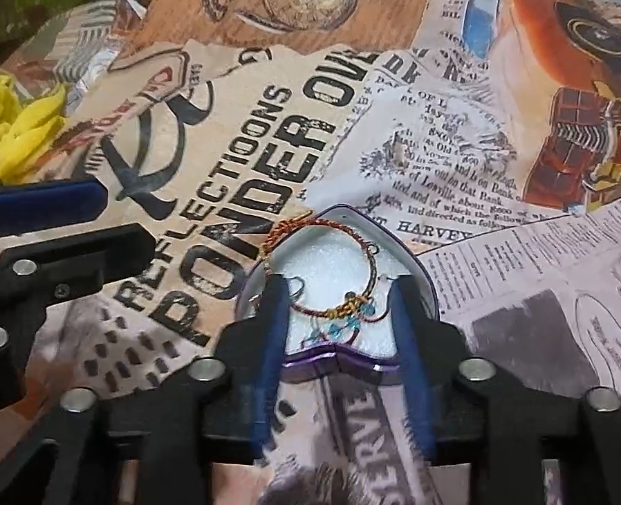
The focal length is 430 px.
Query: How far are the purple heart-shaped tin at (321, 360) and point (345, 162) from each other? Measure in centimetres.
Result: They're about 14.5 centimetres apart.
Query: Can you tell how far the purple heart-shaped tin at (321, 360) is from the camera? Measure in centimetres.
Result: 20.4 centimetres from the camera.
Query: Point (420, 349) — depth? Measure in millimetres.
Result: It's about 89 millimetres away.
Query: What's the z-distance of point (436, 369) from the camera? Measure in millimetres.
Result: 83 millimetres or so.
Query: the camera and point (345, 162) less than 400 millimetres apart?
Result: yep
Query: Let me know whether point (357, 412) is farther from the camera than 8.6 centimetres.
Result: yep
